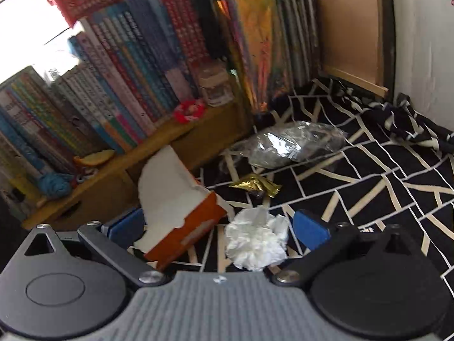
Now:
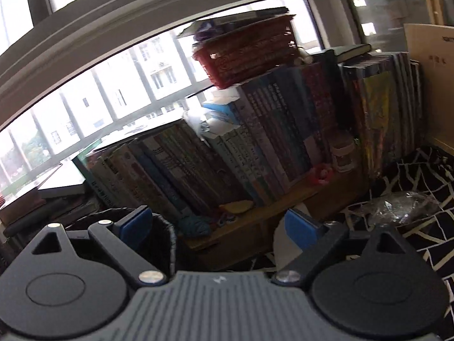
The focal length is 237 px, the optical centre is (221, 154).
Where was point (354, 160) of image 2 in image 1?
[229, 91]
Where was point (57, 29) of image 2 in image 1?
out of view
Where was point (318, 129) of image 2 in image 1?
[183, 61]
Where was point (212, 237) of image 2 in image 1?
[71, 196]
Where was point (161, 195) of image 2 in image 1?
[19, 156]
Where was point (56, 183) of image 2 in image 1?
out of view
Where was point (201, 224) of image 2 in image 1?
[58, 181]
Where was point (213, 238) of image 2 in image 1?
[72, 197]
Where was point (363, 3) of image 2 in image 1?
out of view
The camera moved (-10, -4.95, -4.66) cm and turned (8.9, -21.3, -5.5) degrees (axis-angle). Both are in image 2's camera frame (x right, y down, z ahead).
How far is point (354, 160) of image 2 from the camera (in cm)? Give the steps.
Same point in image 1: (229, 91)
Lens distortion: too large to triangulate
Estimated depth ≈ 41.8 cm
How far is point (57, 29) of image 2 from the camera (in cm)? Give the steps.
Same point in image 1: out of view, so can't triangulate
Estimated depth ≈ 37.3 cm
